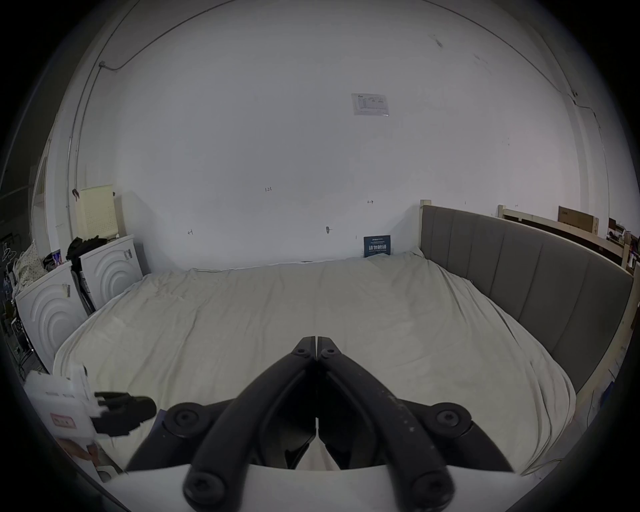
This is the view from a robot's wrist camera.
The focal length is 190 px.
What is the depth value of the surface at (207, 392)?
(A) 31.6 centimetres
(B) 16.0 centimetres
A
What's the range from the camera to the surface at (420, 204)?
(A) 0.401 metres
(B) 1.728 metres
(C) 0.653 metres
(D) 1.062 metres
D
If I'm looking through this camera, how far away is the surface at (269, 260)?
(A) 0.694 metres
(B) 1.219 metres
B
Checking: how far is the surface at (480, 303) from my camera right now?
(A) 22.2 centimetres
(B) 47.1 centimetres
B
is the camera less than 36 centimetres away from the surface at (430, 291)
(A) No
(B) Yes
A
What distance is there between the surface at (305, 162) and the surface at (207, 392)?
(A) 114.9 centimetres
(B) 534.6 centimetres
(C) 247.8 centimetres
A
